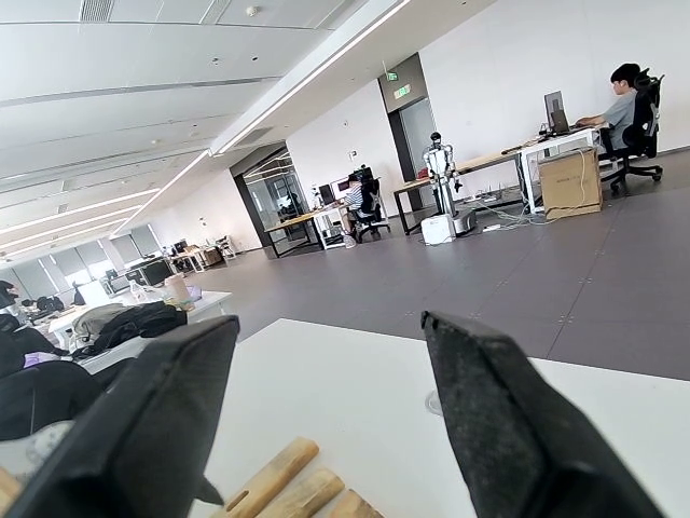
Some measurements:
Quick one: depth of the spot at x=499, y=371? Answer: The camera is 63 mm from the spot at x=499, y=371.
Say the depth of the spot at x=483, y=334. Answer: The spot at x=483, y=334 sits about 72 mm away.
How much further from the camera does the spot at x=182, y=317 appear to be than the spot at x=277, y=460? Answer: Approximately 1019 mm.
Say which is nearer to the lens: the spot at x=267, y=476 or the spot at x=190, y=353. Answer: Should be the spot at x=190, y=353.
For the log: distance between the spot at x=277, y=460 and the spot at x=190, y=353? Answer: 394 mm
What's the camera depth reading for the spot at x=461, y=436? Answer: I'd estimate 78 mm.
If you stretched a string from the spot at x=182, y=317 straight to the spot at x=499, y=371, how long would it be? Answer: Roughly 1542 mm.
